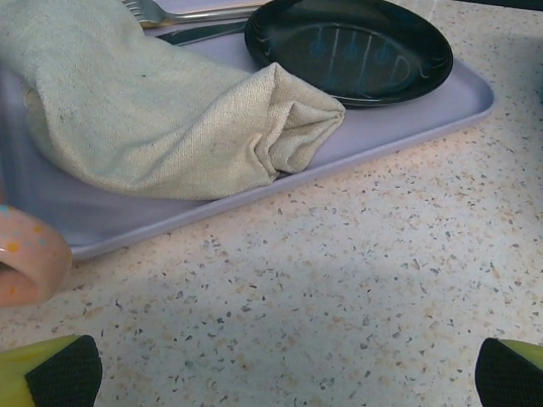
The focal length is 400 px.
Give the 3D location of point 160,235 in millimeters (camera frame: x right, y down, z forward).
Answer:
(-55, 16, 196)

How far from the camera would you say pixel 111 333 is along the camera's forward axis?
0.535ft

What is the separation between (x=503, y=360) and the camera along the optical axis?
0.261 feet

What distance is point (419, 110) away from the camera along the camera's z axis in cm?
26.7

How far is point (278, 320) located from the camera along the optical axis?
0.558 ft

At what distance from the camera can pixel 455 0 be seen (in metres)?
0.395

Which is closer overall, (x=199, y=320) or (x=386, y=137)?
(x=199, y=320)

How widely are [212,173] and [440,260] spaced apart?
12.1 cm

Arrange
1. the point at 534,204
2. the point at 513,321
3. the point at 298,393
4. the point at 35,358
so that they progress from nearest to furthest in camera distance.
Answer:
the point at 35,358, the point at 298,393, the point at 513,321, the point at 534,204

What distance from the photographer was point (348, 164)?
0.717 ft

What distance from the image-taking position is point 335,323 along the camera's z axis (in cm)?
17.1

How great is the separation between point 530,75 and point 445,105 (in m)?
0.101

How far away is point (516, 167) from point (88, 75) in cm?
25.8

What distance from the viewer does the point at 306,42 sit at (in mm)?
299

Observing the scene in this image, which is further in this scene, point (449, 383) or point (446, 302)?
point (446, 302)

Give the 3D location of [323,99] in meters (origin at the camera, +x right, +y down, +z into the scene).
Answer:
(0.028, -0.057, 0.217)

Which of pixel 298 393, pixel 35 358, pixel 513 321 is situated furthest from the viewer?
pixel 513 321

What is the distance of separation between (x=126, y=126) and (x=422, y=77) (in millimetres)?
199

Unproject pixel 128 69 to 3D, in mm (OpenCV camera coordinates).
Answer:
(-88, -83, 246)

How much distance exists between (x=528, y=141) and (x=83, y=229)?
275 millimetres

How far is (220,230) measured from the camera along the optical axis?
7.86 inches

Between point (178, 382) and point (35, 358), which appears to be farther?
point (178, 382)

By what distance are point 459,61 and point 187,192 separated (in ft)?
0.780
